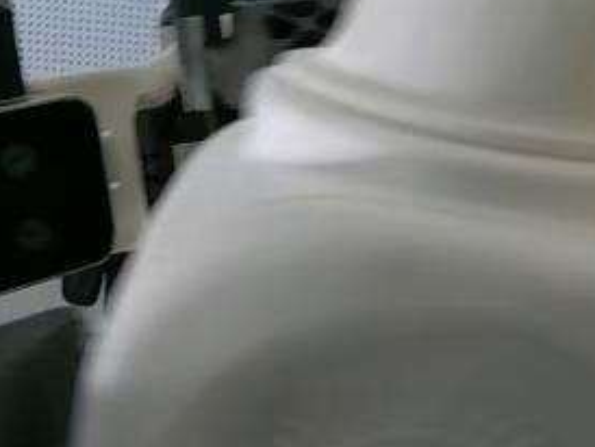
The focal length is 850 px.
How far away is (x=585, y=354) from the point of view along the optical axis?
67 mm

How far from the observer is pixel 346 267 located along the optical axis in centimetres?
6.6

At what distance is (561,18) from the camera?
67 millimetres

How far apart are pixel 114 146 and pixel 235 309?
0.181m

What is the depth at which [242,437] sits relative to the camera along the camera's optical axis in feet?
0.231

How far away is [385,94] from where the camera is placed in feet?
0.228

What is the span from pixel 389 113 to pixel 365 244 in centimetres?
1.1

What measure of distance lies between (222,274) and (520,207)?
0.025m

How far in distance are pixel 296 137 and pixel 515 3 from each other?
21 millimetres

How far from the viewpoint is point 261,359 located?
6.7 centimetres

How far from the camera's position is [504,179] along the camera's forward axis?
0.222ft

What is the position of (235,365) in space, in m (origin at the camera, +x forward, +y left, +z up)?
(0.067, 0.005, -0.012)

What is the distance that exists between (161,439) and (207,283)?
0.55 inches

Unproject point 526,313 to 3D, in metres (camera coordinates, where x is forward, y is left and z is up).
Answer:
(0.066, -0.018, -0.007)

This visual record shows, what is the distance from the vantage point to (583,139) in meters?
0.069

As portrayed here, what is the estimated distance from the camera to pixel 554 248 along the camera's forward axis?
67 millimetres

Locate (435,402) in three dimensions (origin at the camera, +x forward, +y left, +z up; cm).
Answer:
(7.0, -1.1, -1.5)
